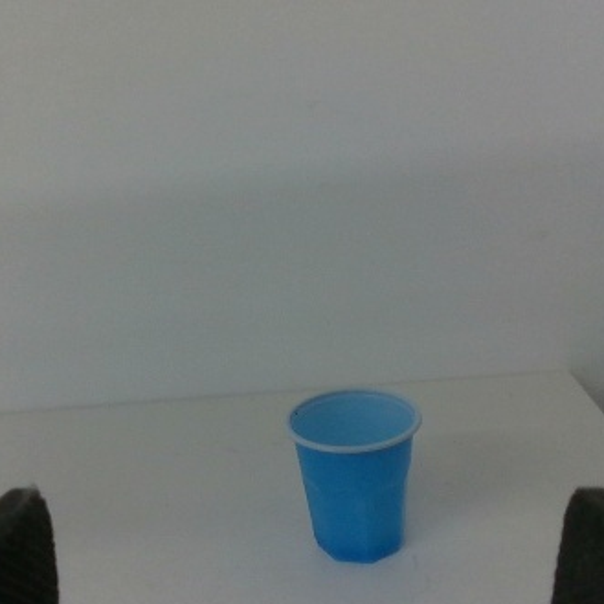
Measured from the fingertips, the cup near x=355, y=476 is 29.7 cm away.
